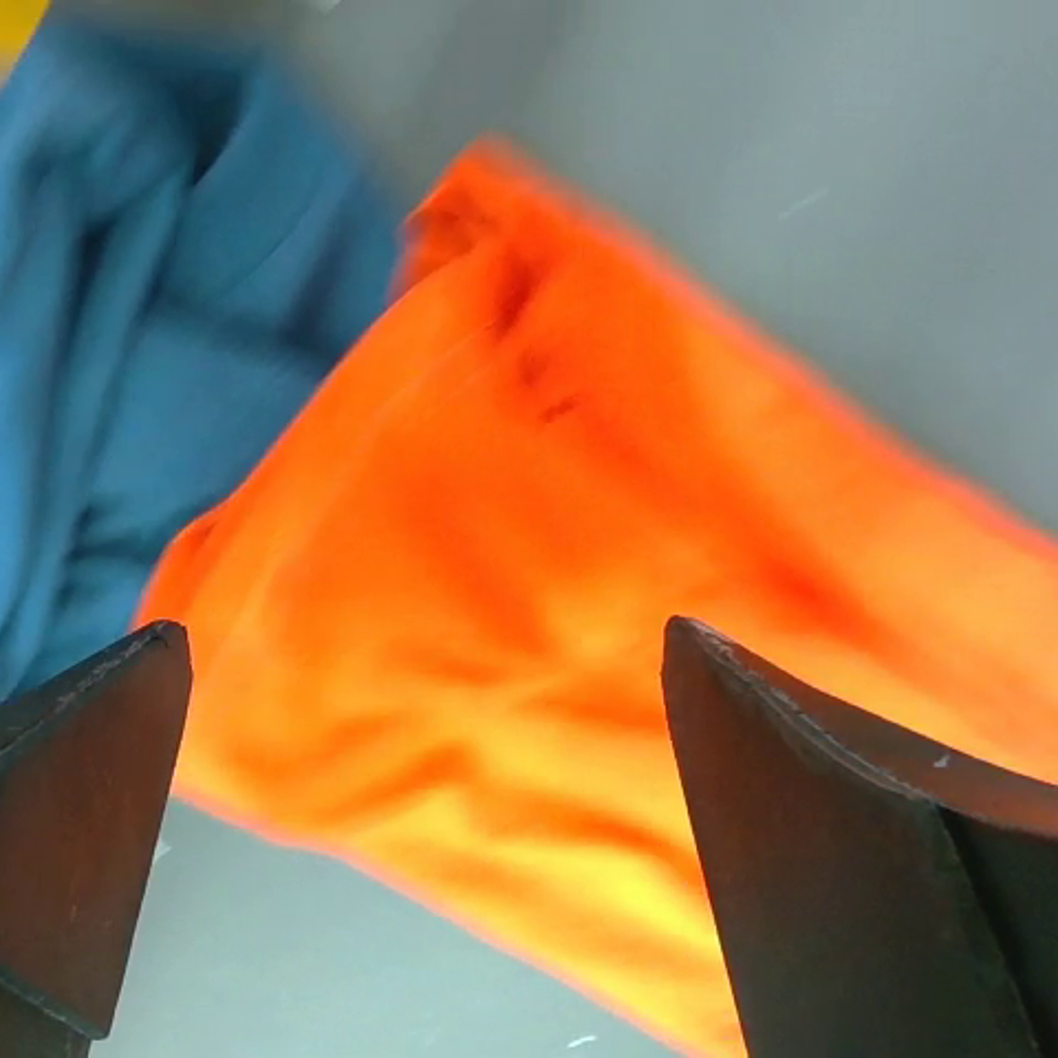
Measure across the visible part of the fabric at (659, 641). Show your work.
Physical size ≈ 16.1 cm
Opposite edges: (461, 921), (835, 395)
Size in the image = √((835 - 461)² + (921 - 395)²) = 645 px
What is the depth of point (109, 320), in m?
0.164
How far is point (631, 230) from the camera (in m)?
0.187
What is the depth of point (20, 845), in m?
0.089
